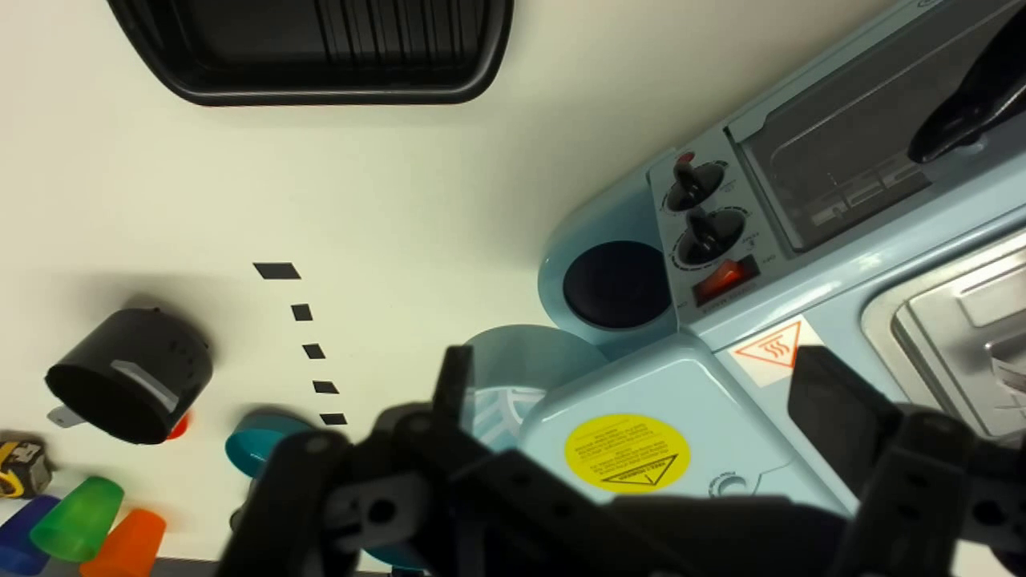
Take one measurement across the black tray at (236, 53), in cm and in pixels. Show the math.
Physical size ~ 24.3 cm
Opposite edges: (139, 52), (502, 52)
Size in pixels = 502 - 139 = 363 px
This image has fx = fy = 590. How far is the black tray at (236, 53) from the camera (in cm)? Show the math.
Depth = focal length * physical size / size in pixels = 590 * 24.3 / 363 = 39.5 cm
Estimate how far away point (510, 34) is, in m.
0.384
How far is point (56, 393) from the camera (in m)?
0.522
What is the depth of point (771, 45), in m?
0.372
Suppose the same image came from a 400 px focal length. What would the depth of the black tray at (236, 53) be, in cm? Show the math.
Depth = focal length * physical size / size in pixels = 400 * 24.3 / 363 = 26.8 cm
